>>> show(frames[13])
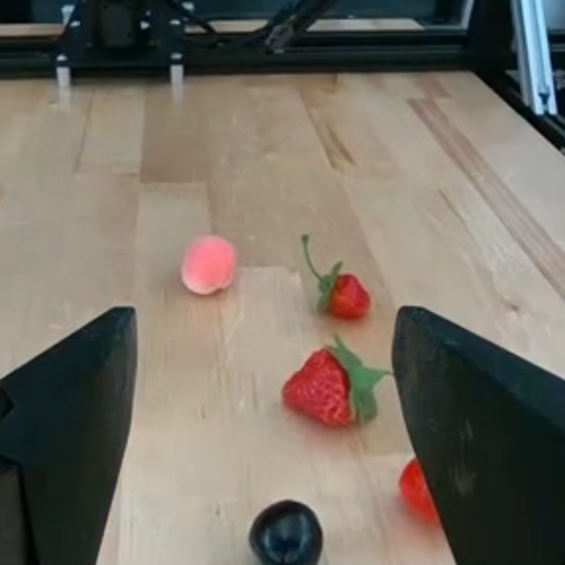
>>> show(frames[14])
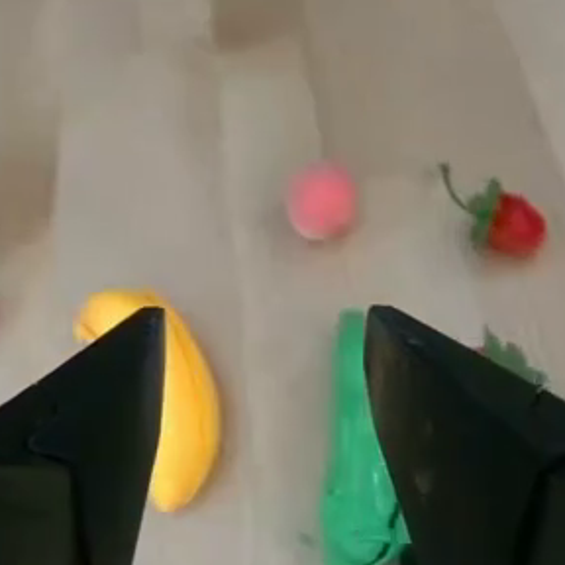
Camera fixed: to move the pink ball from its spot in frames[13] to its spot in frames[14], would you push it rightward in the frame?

yes

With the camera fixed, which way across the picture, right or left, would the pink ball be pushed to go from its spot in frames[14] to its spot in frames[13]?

left

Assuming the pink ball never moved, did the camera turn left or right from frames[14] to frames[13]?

right

